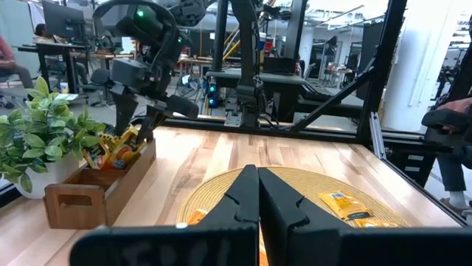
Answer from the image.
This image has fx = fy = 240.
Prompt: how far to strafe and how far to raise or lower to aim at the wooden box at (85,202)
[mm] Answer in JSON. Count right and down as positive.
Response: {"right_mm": -222, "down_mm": 143}

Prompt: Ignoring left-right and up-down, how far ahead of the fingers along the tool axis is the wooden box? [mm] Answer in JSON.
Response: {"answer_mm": 180}

